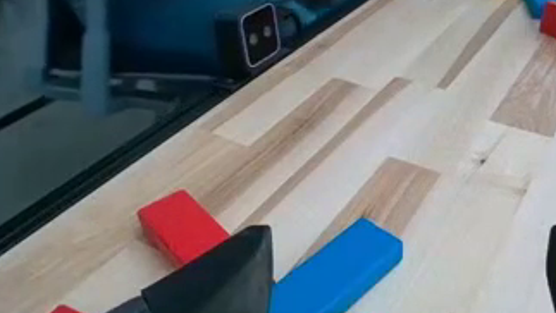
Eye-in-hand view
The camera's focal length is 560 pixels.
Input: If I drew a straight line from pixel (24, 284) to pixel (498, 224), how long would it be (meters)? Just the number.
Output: 0.253
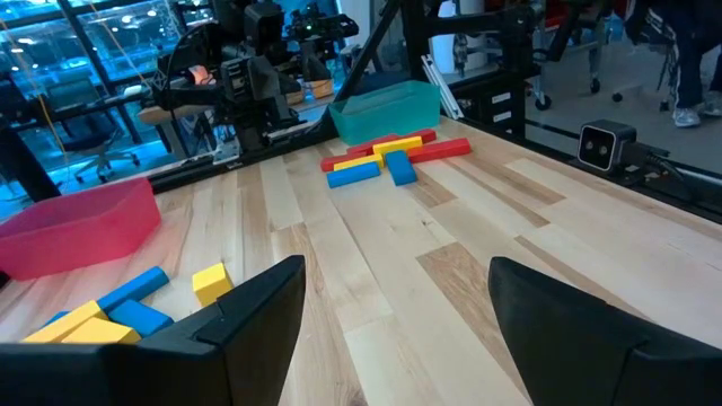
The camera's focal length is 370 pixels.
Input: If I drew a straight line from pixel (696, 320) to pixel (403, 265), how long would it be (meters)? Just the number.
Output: 0.191
